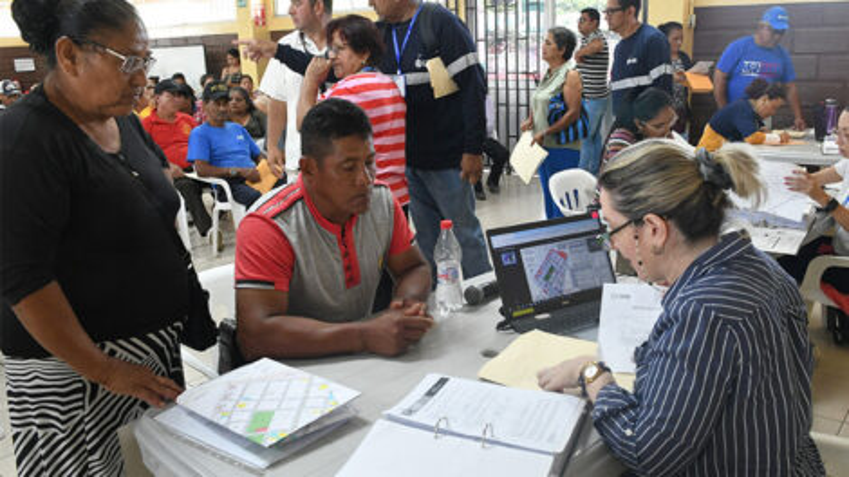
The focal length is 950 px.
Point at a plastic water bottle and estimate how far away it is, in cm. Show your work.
Position in the image: (448, 271)
Endpoints: (447, 221), (448, 315)
Size in pixels = √((448 - 447)² + (315 - 221)²) = 94 px
True size ≈ 21.4 cm
Depth = focal length × true size / size in pixels = 950 × 21.4 / 94 = 216.3 cm
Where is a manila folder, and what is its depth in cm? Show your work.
Position in the image: (539, 358)
Endpoints: (477, 373), (633, 374)
Size in pixels = √((633 - 477)² + (374 - 373)²) = 156 px
True size ≈ 30.5 cm
Depth = focal length × true size / size in pixels = 950 × 30.5 / 156 = 185.7 cm
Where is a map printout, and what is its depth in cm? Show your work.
Position in the image: (266, 400)
Endpoints: (177, 402), (358, 394)
Size in pixels = √((358 - 177)² + (402 - 394)²) = 181 px
True size ≈ 31.5 cm
Depth = focal length × true size / size in pixels = 950 × 31.5 / 181 = 165.3 cm
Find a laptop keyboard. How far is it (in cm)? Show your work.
Position in the image: (562, 320)
Endpoints: (513, 327), (600, 311)
Size in pixels = √((600 - 513)² + (327 - 311)²) = 88 px
True size ≈ 19.1 cm
Depth = focal length × true size / size in pixels = 950 × 19.1 / 88 = 206.2 cm
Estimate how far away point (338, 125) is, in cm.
203.6
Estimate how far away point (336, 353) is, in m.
1.902
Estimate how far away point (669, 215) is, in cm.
158.6
